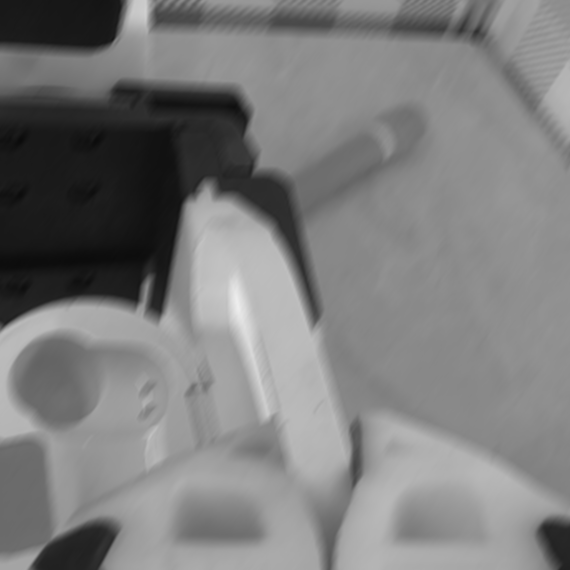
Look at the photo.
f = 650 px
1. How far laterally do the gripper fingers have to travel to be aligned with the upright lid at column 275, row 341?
left 0.7 centimeters
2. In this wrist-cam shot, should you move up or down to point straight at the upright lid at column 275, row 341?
up
